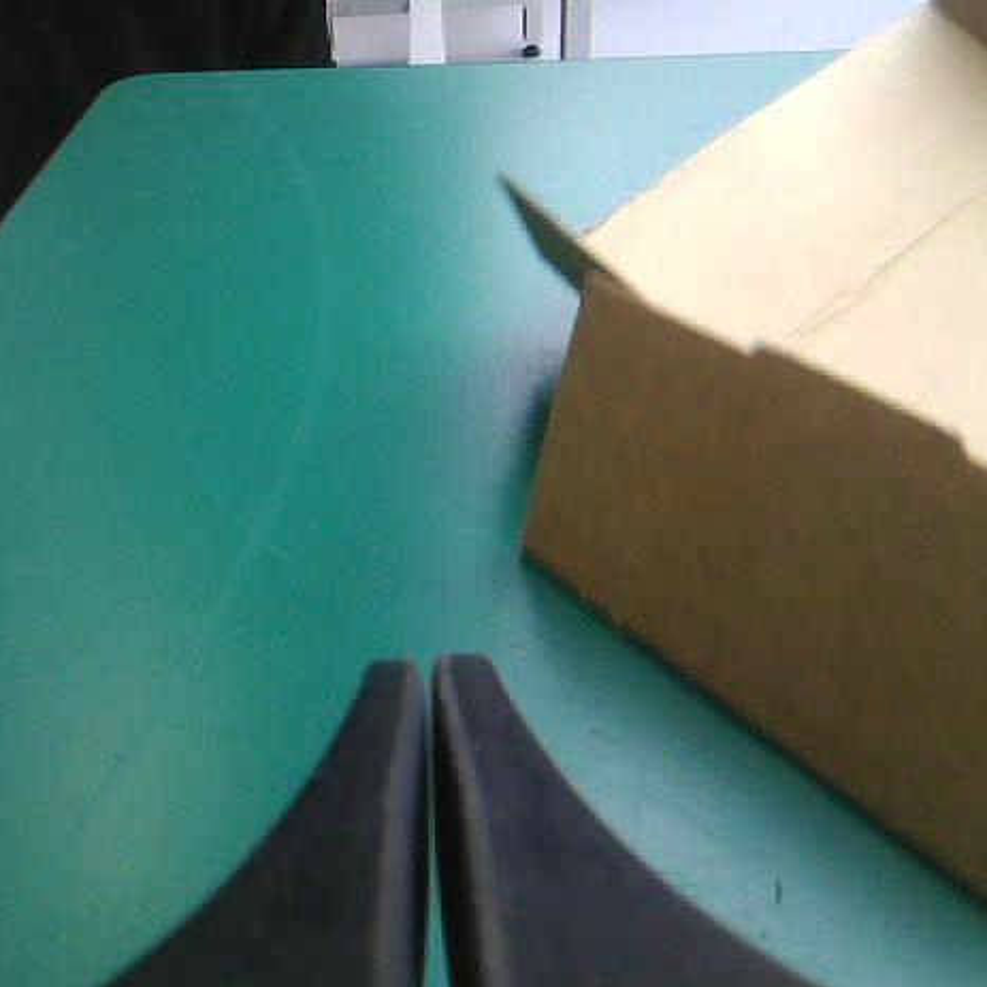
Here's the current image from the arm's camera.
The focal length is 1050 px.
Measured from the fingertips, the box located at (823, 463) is 14.6 centimeters away.
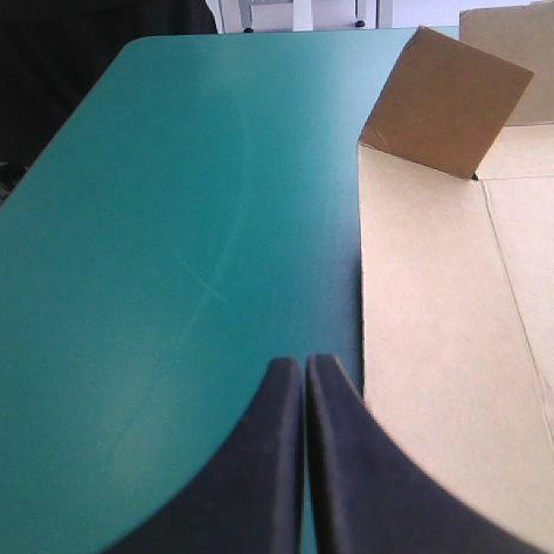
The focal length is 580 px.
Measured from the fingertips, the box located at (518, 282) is 22.7 centimeters away.
